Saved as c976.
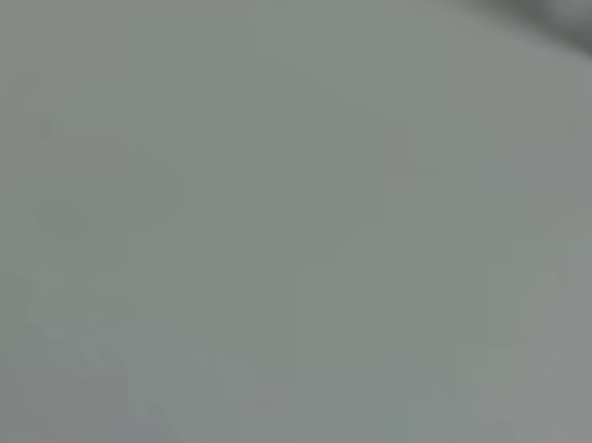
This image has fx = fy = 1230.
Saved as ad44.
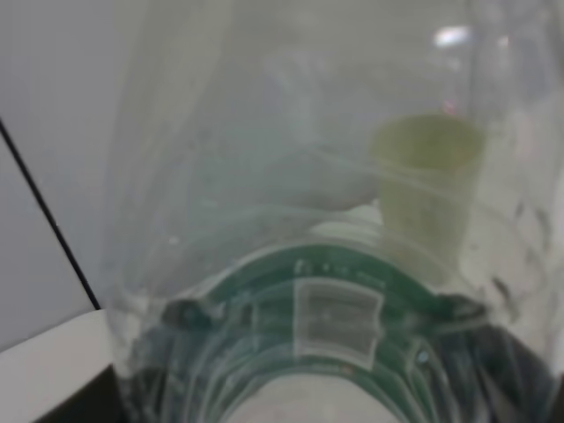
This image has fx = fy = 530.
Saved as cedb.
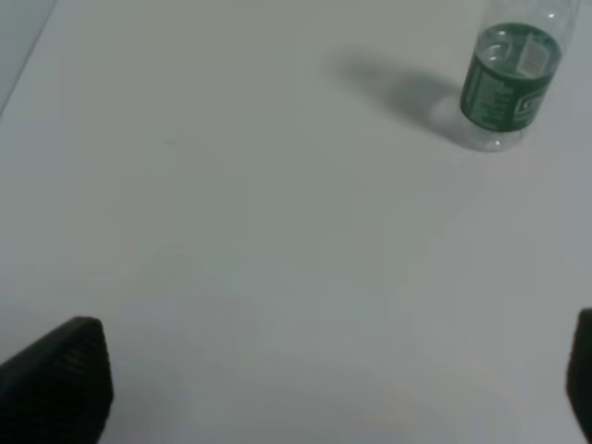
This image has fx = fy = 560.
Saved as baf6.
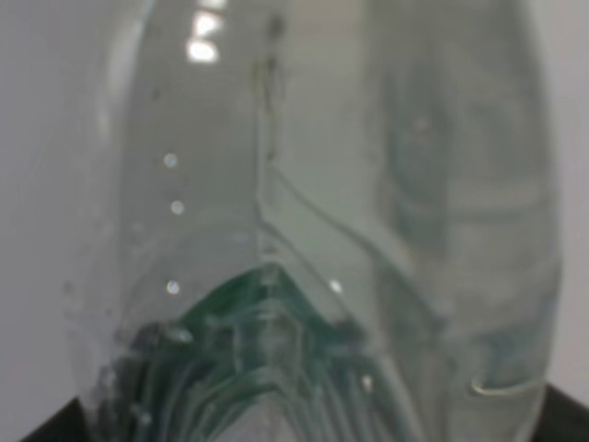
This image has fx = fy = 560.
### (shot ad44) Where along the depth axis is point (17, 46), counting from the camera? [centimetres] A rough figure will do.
Its depth is about 45cm.

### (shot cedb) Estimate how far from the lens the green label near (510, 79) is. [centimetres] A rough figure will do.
Looks like 39cm.

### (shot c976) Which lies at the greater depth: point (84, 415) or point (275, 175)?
point (275, 175)

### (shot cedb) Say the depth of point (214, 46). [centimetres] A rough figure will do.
Approximately 54cm.

